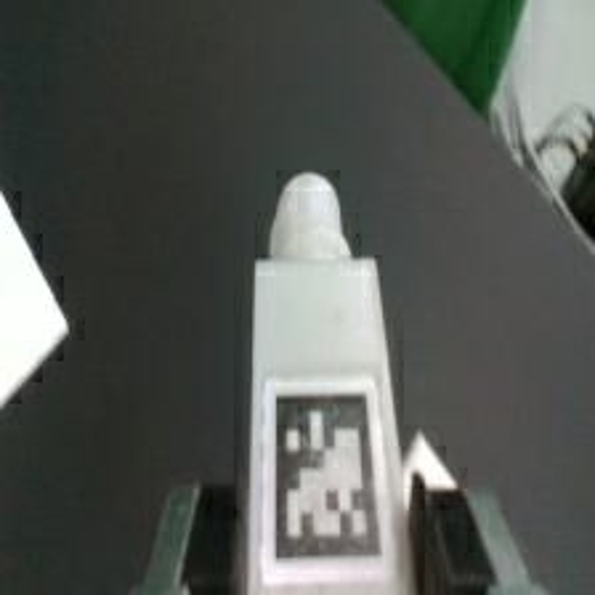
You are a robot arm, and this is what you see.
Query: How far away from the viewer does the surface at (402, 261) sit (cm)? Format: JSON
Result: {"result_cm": 23.7}
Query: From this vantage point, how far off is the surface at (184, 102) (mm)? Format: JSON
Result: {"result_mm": 254}
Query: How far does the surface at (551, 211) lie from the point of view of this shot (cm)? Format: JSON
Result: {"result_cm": 26.6}
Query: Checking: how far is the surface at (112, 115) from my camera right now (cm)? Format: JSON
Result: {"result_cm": 24.3}
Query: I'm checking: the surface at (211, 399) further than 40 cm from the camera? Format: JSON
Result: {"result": false}
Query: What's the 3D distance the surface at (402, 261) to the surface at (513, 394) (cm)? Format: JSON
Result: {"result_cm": 6.9}
